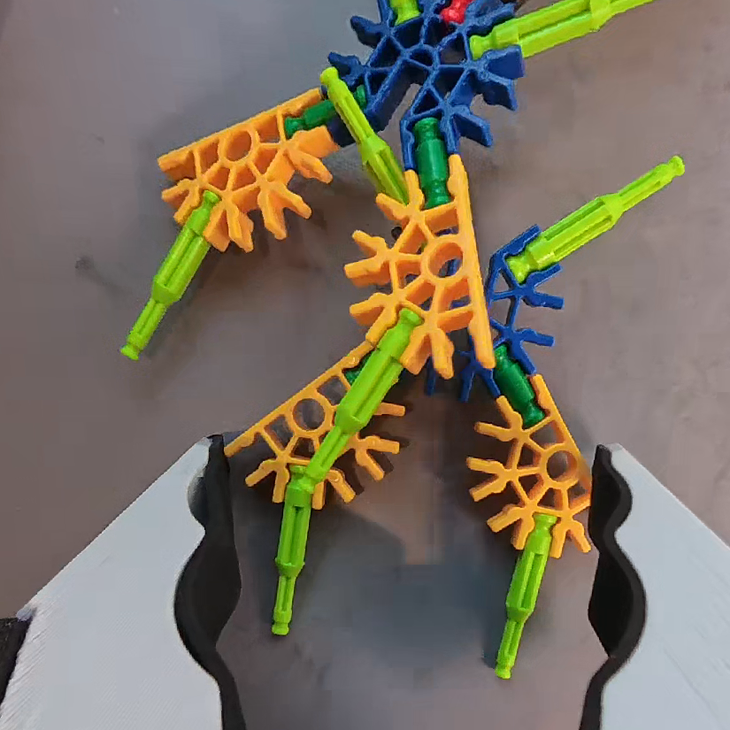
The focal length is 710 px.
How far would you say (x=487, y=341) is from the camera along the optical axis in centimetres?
12.4

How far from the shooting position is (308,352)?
16.0cm

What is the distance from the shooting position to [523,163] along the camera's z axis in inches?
6.49

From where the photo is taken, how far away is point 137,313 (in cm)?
16.4

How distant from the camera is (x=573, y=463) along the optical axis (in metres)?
0.143

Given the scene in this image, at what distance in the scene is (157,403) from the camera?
160mm

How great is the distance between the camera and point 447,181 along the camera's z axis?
137mm
